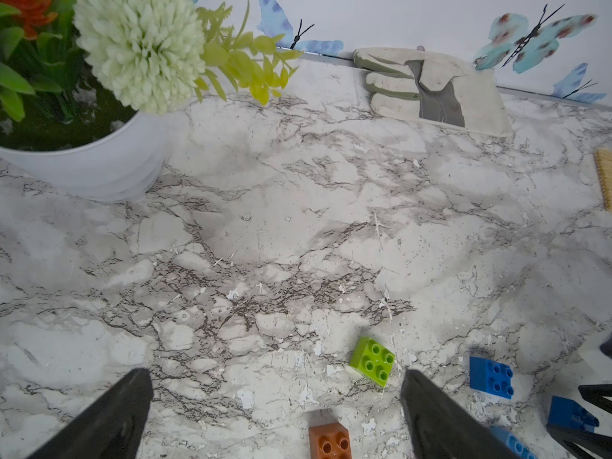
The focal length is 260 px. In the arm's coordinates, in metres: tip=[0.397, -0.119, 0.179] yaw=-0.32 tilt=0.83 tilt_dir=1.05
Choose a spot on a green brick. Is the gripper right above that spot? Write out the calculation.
Green brick: at (374, 359)
Going straight down, the gripper lands at: (236, 349)
Offset right in the picture ≈ 0.132 m
Offset up in the picture ≈ -0.009 m
Picture right, in the arm's axes = (cos(yaw), sin(yaw)) = (cos(-0.32), sin(-0.32)) = (0.949, -0.315)
Picture up, in the arm's axes = (-sin(yaw), cos(yaw)) = (0.315, 0.949)
Move = offset right · picture right + offset up · picture up = 0.132 · (0.949, -0.315) + (-0.009) · (0.315, 0.949) = (0.122, -0.050) m
Goal = tip + move = (0.397, -0.119) + (0.122, -0.050) = (0.519, -0.169) m
Distance to move = √(0.122² + (-0.050)²) = 0.132 m
Lined up (within 0.02 m)? 0.132 ≥ 0.02, so no
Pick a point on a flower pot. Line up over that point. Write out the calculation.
Flower pot: at (106, 171)
Going straight down, the gripper lands at: (236, 349)
Offset right in the picture ≈ -0.104 m
Offset up in the picture ≈ 0.115 m
Picture right, in the arm's axes = (cos(yaw), sin(yaw)) = (cos(-0.32), sin(-0.32)) = (0.949, -0.315)
Picture up, in the arm's axes = (-sin(yaw), cos(yaw)) = (0.315, 0.949)
Move = offset right · picture right + offset up · picture up = -0.104 · (0.949, -0.315) + 0.115 · (0.315, 0.949) = (-0.062, 0.142) m
Goal = tip + move = (0.397, -0.119) + (-0.062, 0.142) = (0.335, 0.023) m
Distance to move = √((-0.062)² + 0.142²) = 0.155 m
Lined up before the move (within 0.02 m)? 0.155 ≥ 0.02, so no
